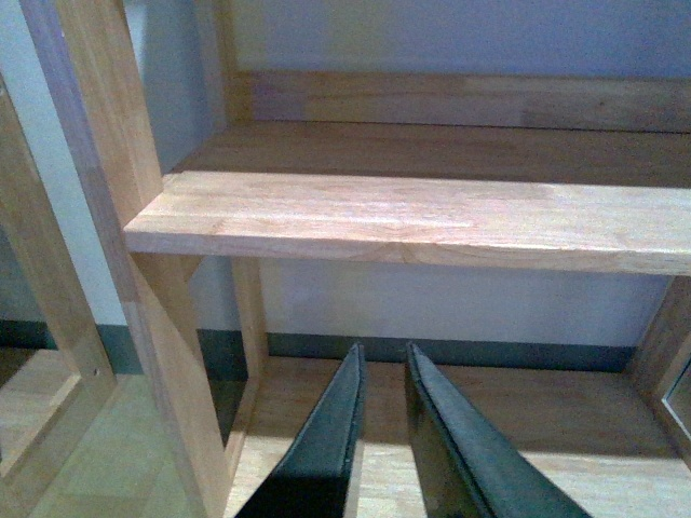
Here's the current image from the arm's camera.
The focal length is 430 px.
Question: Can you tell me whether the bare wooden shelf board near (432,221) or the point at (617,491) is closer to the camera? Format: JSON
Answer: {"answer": "bare wooden shelf board near (432,221)"}

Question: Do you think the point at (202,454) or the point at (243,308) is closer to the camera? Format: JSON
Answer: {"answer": "point at (202,454)"}

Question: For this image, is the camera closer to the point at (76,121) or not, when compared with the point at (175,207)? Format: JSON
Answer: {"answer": true}

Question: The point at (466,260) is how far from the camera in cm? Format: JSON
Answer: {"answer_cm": 27.2}

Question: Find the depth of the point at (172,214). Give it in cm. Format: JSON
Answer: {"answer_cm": 29.1}

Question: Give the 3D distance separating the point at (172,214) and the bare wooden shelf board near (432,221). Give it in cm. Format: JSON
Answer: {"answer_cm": 17.6}

